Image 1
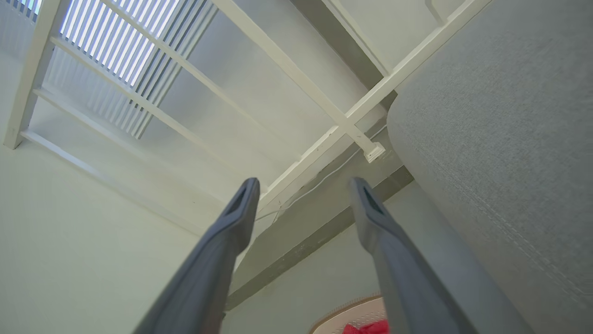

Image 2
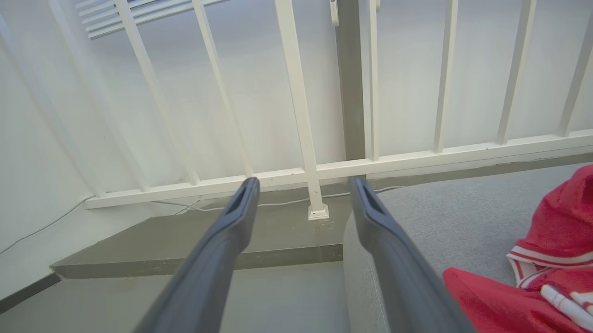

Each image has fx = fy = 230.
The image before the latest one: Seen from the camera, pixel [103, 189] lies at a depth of 89 centimeters.
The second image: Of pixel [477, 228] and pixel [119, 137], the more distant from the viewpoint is pixel [119, 137].
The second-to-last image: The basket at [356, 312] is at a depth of 47 centimeters.
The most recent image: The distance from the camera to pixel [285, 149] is 97 centimeters.
